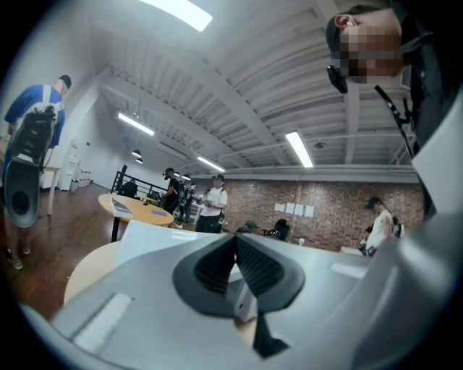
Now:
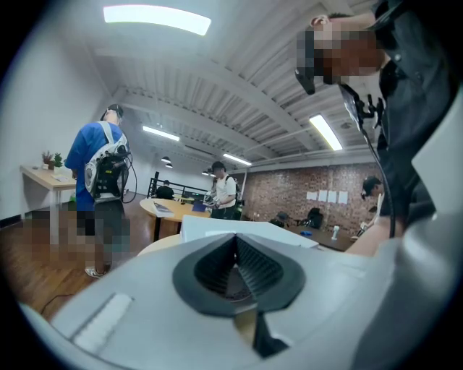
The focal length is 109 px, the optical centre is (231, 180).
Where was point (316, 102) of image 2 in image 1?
[295, 120]
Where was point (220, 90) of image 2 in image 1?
[204, 92]
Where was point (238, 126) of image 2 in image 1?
[216, 131]
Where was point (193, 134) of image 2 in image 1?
[170, 131]
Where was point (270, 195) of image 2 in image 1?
[240, 203]
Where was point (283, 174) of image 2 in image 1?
[255, 184]
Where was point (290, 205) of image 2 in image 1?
[258, 215]
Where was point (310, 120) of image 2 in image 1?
[286, 136]
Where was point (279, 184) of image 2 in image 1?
[249, 194]
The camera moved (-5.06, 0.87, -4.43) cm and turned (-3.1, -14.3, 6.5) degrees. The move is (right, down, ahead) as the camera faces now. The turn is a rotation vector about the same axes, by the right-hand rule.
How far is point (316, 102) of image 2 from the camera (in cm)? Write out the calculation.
Same point in image 1: (295, 120)
Lens distortion: too large to triangulate
Depth by eye ≈ 137.0 cm
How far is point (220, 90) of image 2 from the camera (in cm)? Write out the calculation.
Same point in image 1: (204, 92)
Lens distortion: too large to triangulate
Depth by eye ≈ 170.8 cm
